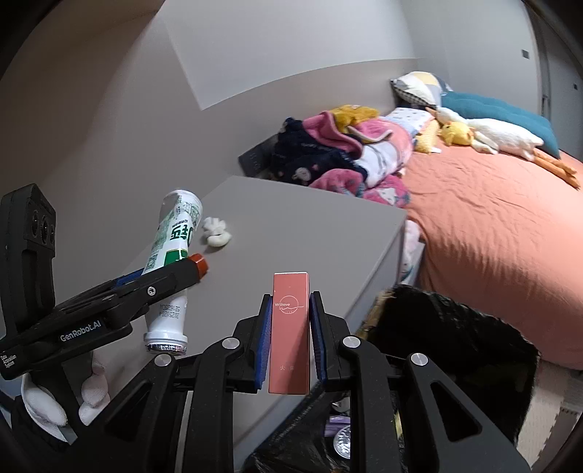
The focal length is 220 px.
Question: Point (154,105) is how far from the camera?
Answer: Estimated at 38 centimeters.

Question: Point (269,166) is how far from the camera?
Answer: Estimated at 70 centimeters.

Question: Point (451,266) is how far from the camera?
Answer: Estimated at 60 centimeters.

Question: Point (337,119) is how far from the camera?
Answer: Estimated at 62 centimeters.

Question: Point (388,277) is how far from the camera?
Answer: Estimated at 35 centimeters.

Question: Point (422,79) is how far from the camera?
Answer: Estimated at 113 centimeters.

